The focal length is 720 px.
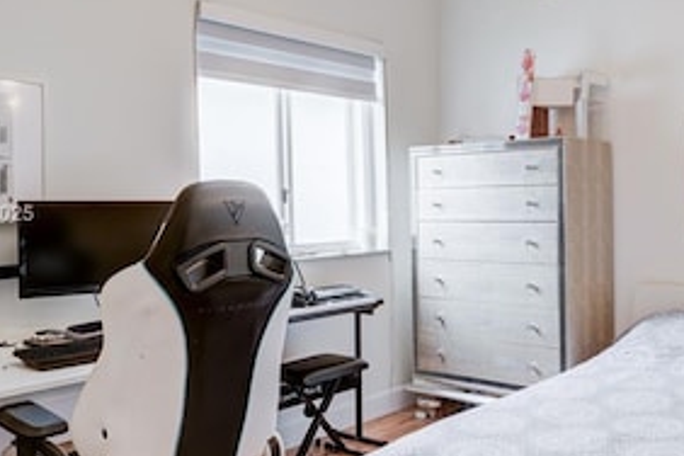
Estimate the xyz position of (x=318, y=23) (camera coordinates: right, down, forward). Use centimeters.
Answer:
(-10, -109, 392)

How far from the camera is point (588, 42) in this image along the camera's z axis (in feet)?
12.3

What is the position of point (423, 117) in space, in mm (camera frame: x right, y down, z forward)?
(523, -686, 4449)

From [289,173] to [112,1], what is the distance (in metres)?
1.18

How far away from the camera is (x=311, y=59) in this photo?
3902 millimetres

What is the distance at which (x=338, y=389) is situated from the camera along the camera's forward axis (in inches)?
142

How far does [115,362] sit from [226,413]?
335 mm

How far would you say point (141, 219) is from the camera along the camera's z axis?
2.99 metres

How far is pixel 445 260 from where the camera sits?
3.92 metres

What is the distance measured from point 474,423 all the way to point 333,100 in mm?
2290

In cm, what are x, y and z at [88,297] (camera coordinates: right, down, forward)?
(-97, 27, 317)

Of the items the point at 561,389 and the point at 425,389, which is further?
the point at 425,389

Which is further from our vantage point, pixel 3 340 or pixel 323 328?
pixel 323 328

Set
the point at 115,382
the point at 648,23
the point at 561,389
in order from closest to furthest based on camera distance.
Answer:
the point at 115,382 → the point at 561,389 → the point at 648,23

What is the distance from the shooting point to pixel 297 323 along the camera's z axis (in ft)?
12.1

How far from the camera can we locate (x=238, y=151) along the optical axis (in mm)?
3740

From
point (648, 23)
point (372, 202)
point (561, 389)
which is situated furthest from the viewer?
point (372, 202)

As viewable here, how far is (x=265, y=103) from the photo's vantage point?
151 inches

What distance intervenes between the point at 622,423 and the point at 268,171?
2266mm

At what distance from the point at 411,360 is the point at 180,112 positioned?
1.99m

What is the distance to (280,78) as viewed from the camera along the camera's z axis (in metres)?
3.78

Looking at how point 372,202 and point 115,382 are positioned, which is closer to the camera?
point 115,382

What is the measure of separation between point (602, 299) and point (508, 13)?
177 cm
